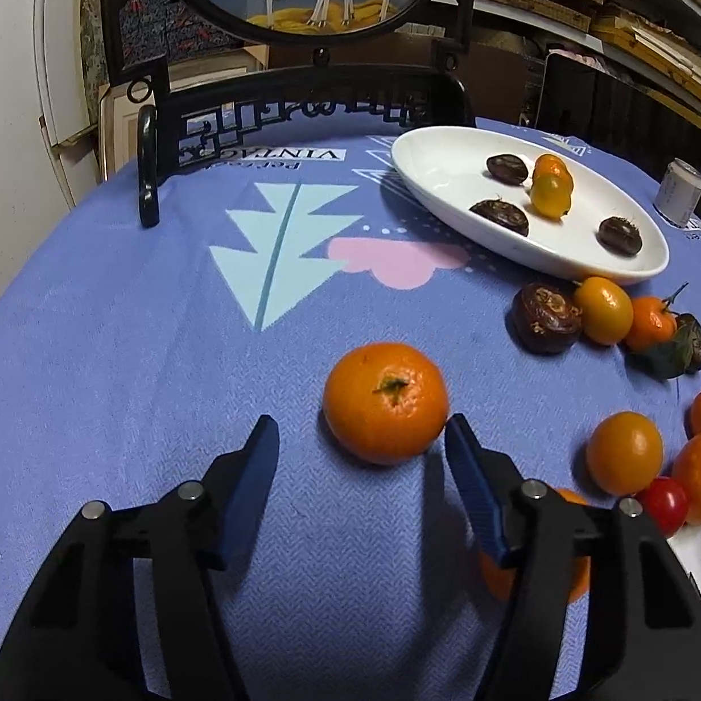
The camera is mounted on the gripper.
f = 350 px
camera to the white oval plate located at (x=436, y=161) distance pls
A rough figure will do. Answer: 0.29 metres
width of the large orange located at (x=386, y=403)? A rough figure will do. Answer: 0.04 metres
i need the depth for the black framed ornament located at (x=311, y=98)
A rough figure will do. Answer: 0.30 metres
